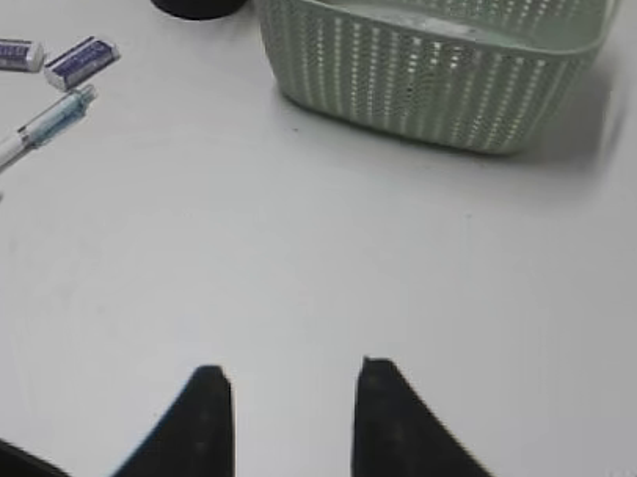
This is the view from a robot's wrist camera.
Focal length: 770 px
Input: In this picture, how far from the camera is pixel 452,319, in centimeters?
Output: 40.4
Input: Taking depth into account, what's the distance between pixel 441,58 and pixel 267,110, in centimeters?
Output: 12.7
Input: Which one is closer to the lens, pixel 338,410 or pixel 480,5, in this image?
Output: pixel 338,410
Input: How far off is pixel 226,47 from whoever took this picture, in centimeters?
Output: 53.3
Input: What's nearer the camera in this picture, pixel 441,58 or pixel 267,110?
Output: pixel 441,58
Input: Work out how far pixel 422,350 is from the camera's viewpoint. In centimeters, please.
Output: 39.1
